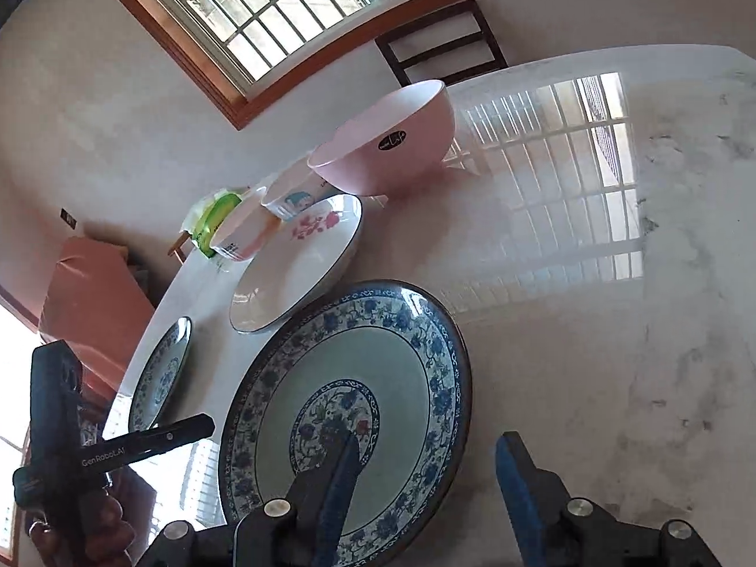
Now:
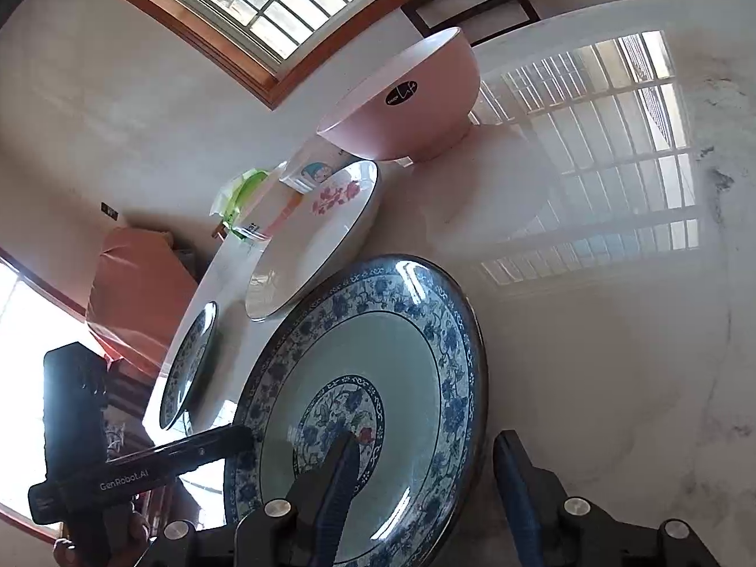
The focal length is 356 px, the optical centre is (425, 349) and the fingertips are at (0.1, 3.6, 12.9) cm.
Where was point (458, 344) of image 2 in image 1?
[443, 349]
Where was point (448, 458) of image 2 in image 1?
[440, 434]
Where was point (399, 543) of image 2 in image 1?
[403, 505]
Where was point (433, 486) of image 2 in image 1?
[428, 456]
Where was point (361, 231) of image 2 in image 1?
[347, 258]
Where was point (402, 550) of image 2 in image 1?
[407, 509]
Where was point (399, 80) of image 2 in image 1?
[391, 130]
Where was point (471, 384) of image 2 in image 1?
[456, 377]
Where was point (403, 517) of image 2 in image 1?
[403, 485]
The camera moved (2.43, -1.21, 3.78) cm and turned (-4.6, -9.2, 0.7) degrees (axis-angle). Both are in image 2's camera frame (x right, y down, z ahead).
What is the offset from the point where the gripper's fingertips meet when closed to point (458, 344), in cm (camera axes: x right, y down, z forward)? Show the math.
In image 1: (443, 349)
Lens distortion: small
Without the rotation = (443, 349) rotated by (4.6, 9.2, -0.7) degrees = (501, 319)
Shift in x = 501 - 458 = 43 px
Pixels from centre = 501 - 425 = 76 px
Depth = (focal length × move right - pixels from centre × move ahead) / shift = (356 × 2.43 - 76 × 3.78) / 43 = (865.08 - 287.28) / 43 = 577.8 / 43 = 13.4 cm
Right of the camera = (x - centre x) × depth / focal length = (458 - 425) × 13.4 / 356 = 1.2 cm
Down from the camera = (y - centre y) × depth / focal length = (344 - 349) × 13.4 / 356 = -0.2 cm
From the fingertips = (right, down, depth) - fingertips = (1.2, -0.2, 13.4) - (0.1, 3.6, 12.9) = (1.1, -3.8, 0.5) cm
Between the fingers? no
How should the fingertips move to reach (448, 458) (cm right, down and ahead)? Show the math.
In image 1: (440, 434)
Lens distortion: small
Without the rotation = (440, 434) rotated by (4.6, 9.2, -0.7) degrees = (498, 405)
Shift in y = 405 - 458 = -53 px
Pixels from centre = 405 - 349 = 56 px
Depth = (focal length × move down - pixels from centre × move ahead) / shift = (356 × (-1.21) - 56 × 3.78) / (-53) = (-430.76 - 211.68) / (-53) = -642.44 / (-53) = 12.1 cm
Right of the camera ≈ 0.8 cm
Down from the camera ≈ 3.9 cm
From the fingertips = (right, down, depth) - fingertips = (0.8, 3.9, 12.1) - (0.1, 3.6, 12.9) = (0.7, 0.3, -0.8) cm
Between the fingers? yes
